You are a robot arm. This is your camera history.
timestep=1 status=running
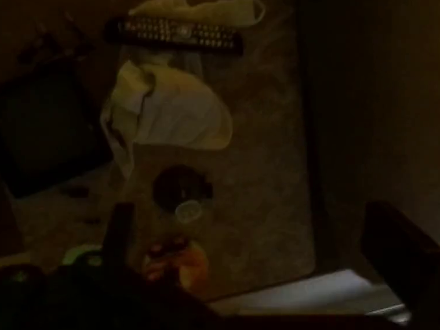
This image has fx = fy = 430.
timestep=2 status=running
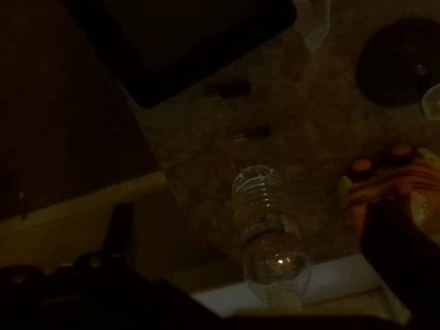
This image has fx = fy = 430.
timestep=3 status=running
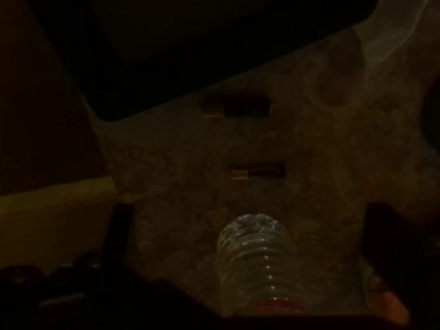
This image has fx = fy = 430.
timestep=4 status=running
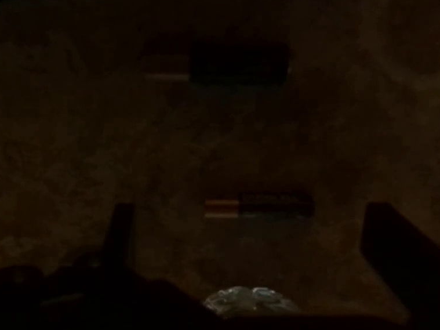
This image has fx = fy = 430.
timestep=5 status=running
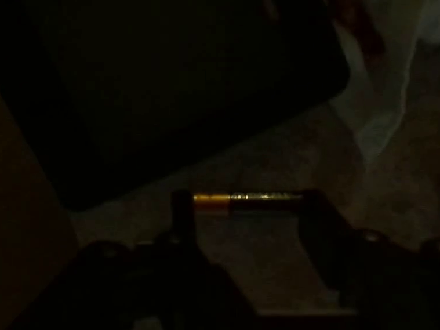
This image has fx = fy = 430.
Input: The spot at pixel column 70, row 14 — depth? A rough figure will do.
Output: 26 cm
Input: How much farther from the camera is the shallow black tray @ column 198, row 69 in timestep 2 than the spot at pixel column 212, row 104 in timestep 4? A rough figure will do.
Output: 25 cm
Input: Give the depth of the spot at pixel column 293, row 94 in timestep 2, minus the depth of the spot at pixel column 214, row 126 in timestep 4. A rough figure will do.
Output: 32 cm
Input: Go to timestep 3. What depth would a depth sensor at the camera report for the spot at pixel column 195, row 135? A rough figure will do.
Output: 32 cm
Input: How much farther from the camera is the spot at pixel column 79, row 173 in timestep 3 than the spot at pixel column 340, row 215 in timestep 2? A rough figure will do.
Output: 39 cm
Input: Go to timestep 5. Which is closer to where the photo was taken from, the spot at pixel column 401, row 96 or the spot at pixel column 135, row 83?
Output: the spot at pixel column 401, row 96
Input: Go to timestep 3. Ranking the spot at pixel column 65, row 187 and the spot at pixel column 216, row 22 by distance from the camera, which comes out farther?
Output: the spot at pixel column 65, row 187
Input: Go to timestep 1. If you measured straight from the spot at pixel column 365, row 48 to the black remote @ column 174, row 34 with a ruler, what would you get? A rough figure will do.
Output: 26 cm
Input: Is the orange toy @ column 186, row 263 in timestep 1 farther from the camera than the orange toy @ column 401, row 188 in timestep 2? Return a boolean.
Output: true
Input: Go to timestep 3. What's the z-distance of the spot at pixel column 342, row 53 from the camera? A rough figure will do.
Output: 29 cm
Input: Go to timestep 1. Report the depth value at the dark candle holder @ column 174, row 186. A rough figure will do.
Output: 74 cm
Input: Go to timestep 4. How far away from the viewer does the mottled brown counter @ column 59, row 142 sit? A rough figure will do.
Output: 16 cm
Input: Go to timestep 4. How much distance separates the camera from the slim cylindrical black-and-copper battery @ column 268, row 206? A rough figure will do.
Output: 17 cm
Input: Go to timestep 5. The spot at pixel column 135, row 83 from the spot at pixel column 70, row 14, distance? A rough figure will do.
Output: 6 cm
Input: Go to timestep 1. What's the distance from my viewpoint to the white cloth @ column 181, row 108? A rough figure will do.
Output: 65 cm
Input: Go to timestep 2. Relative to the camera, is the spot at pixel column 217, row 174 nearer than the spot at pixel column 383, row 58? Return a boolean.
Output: false
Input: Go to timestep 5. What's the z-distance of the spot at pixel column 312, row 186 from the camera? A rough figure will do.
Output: 27 cm
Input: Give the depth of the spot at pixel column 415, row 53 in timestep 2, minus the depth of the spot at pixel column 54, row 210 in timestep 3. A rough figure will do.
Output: -45 cm
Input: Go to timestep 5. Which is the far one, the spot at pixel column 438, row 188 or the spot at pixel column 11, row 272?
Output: the spot at pixel column 11, row 272
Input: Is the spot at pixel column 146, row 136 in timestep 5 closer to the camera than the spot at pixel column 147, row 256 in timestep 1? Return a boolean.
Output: true
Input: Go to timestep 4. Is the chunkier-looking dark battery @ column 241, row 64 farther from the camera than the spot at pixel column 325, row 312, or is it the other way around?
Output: the spot at pixel column 325, row 312
